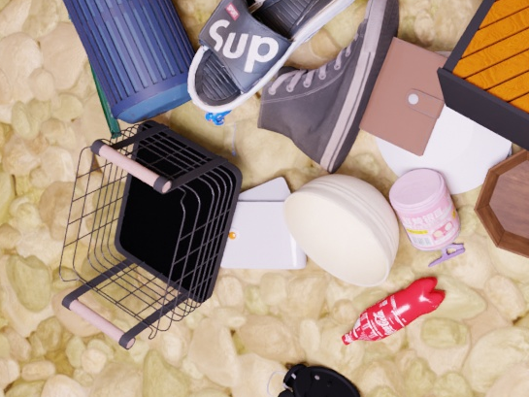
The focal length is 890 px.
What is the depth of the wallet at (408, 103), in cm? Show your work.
Edges: (426, 49), (389, 143)
Physical size: about 11.9 cm
Apparent size = sqrt((426 - 389)^2 + (143 - 49)^2) = 101 px
Depth = focal length * physical size / apparent size = 890 * 11.9 / 101 = 104.9 cm
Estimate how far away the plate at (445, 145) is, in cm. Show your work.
Edges: (375, 137), (472, 190)
Physical size: about 13.2 cm
Apparent size = sqrt((472 - 375)^2 + (190 - 137)^2) = 111 px
Depth = focal length * physical size / apparent size = 890 * 13.2 / 111 = 105.8 cm
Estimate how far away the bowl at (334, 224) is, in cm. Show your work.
Edges: (287, 227), (399, 227)
Physical size: about 13.5 cm
Apparent size = 399 - 287 = 112 px
Depth = focal length * physical size / apparent size = 890 * 13.5 / 112 = 107.3 cm
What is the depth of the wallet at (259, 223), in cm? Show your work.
Edges: (275, 177), (275, 270)
Physical size: about 11.9 cm
Apparent size = 270 - 177 = 93 px
Depth = focal length * physical size / apparent size = 890 * 11.9 / 93 = 113.9 cm
